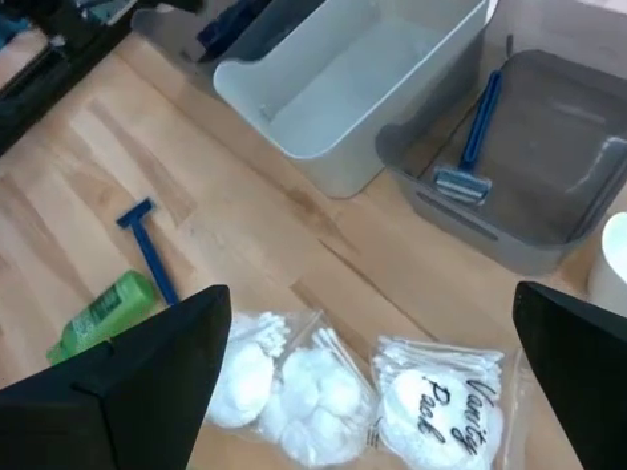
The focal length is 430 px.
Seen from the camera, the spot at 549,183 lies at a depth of 31 cm.
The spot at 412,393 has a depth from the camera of 26 cm.
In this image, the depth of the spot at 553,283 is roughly 28 cm.
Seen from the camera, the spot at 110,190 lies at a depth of 46 cm.
